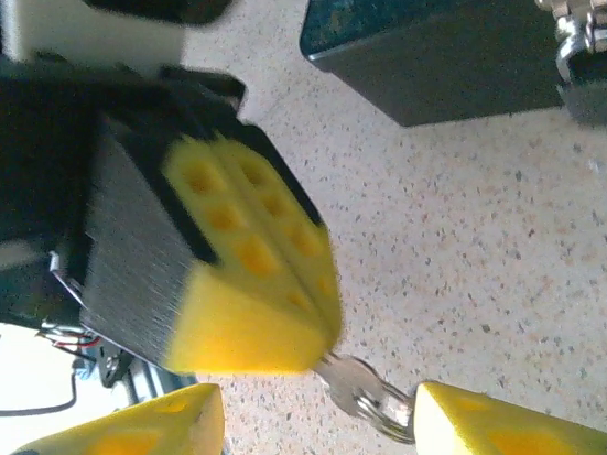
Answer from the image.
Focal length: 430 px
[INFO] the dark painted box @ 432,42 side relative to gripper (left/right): right
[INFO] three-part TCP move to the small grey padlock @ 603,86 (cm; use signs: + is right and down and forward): 11, -5, 10
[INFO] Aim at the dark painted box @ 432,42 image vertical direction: up
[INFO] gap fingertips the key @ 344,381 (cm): 2
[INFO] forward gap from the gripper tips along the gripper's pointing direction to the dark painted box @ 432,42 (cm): 12
